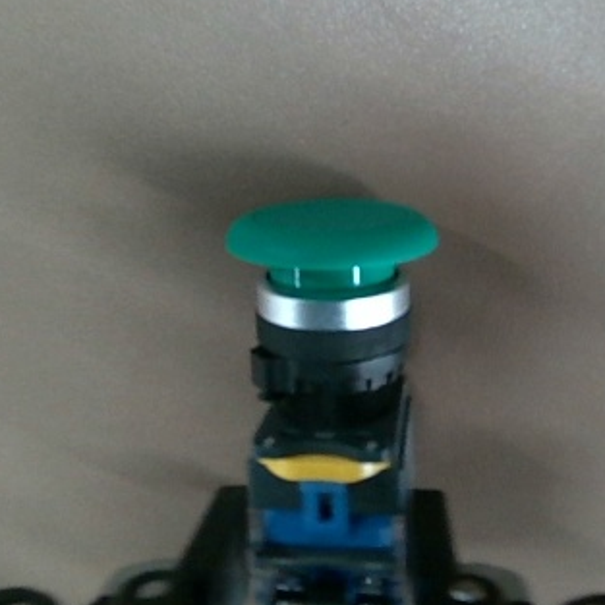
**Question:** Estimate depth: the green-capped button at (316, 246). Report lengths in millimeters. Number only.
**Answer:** 126

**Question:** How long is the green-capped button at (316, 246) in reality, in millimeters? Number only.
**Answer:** 37

